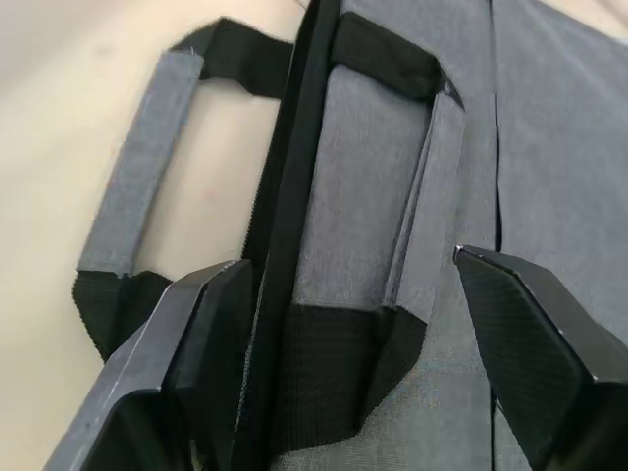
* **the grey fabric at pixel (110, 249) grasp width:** 0.6 in
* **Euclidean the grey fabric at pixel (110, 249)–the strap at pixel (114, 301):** 0.6 in
